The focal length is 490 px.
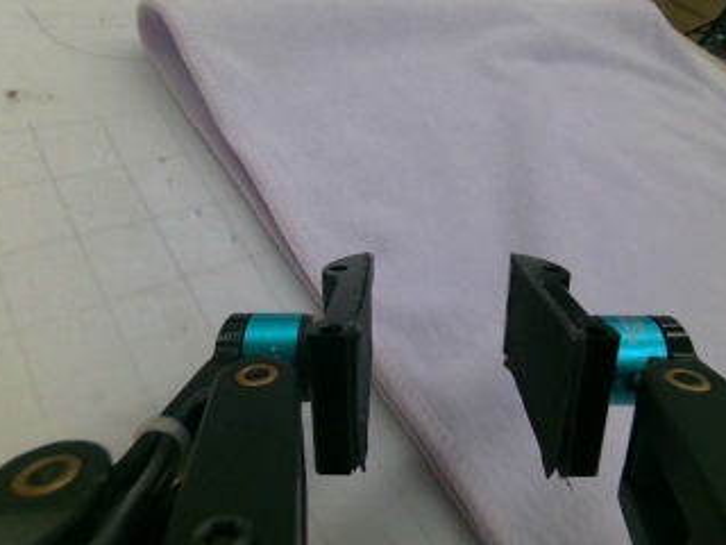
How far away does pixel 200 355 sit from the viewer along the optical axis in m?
0.127

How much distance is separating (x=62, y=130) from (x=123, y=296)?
6.8 centimetres

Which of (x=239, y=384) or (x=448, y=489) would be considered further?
(x=448, y=489)

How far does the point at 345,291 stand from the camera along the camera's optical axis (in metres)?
0.084

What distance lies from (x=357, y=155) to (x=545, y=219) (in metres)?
0.081

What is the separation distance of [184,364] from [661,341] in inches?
4.11

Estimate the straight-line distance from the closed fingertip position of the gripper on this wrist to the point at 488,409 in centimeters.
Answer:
4.5

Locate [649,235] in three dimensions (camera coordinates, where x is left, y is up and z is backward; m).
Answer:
(-0.131, 0.017, -0.216)

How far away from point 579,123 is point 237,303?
20.9cm

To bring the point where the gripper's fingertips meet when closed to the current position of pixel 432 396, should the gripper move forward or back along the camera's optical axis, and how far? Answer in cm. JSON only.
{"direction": "forward", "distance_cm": 2.4}

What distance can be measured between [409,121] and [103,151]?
118 millimetres

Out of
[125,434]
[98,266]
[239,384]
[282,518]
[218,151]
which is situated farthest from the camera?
[218,151]

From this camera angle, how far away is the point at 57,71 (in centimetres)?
17.9

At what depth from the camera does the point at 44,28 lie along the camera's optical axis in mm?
191

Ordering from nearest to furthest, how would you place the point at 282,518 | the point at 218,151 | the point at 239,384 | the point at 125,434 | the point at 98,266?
the point at 282,518 → the point at 239,384 → the point at 125,434 → the point at 98,266 → the point at 218,151

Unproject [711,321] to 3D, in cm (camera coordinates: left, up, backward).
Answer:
(-14.1, -2.0, -19.0)

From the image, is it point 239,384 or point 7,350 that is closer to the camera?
point 239,384

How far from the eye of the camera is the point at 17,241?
0.134m

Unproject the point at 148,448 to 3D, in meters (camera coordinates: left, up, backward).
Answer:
(0.026, -0.022, -0.062)

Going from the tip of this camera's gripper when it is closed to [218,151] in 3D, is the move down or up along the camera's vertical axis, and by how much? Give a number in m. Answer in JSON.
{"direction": "up", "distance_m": 0.049}

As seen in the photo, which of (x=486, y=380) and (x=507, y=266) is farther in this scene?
(x=507, y=266)

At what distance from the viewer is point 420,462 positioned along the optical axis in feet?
0.407

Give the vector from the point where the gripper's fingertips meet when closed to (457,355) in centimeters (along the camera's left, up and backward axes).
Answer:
(-1.2, -1.8, -3.5)

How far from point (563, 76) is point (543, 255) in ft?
0.505

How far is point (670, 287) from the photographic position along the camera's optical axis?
0.197 metres

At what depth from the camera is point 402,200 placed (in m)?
0.182

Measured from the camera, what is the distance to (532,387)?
3.47 inches
